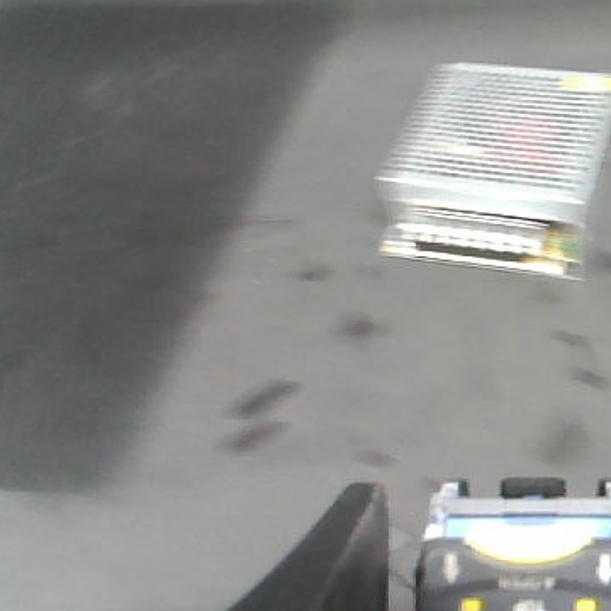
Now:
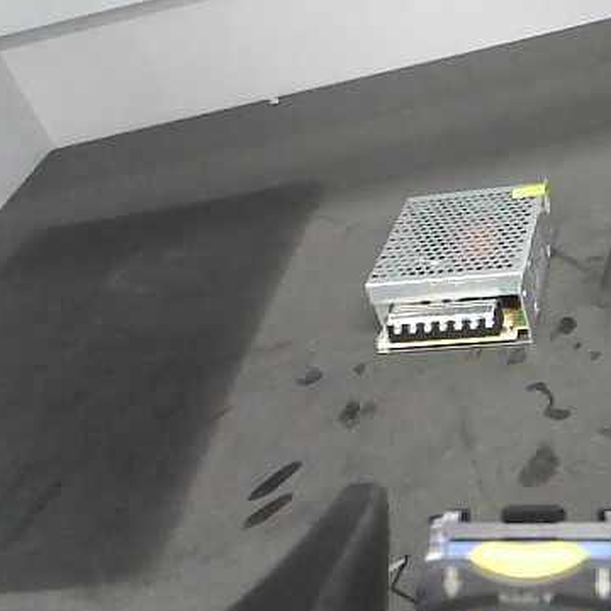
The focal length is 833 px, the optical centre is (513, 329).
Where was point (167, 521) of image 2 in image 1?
[138, 428]
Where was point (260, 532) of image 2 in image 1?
[244, 461]
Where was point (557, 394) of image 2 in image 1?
[598, 354]
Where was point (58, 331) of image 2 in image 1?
[25, 148]
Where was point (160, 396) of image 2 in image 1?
[139, 260]
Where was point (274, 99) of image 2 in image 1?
out of view
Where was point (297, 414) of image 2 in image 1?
[297, 318]
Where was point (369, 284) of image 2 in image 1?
[396, 177]
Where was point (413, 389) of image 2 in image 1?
[432, 312]
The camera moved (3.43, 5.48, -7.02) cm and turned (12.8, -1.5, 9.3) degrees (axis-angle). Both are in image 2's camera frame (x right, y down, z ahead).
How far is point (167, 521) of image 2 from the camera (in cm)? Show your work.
Match in image 1: (138, 428)
Lens distortion: small
Corrected for the turn = (138, 428) rotated by (-12.8, 1.5, -9.3) degrees = (179, 684)
Parallax in y = 684 − 521 = 163 px
Pixels from centre = 684 − 329 = 355 px
Depth = (focal length × move down − pixels from centre × move ahead) / parallax = (833 × 5.48 − 355 × (-7.02)) / 163 = (4564.84 − (-2492.1)) / 163 = 7056.94 / 163 = 43.3 cm
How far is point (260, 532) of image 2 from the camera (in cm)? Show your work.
Match in image 1: (244, 461)
Lens distortion: small
Corrected for the turn = (244, 461) rotated by (-12.8, 1.5, -9.3) degrees = (292, 704)
Parallax in y = 704 − 532 = 172 px
Pixels from centre = 704 − 329 = 375 px
Depth = (focal length × move down − pixels from centre × move ahead) / parallax = (833 × 5.48 − 375 × (-7.02)) / 172 = (4564.84 − (-2632.5)) / 172 = 7197.34 / 172 = 41.8 cm
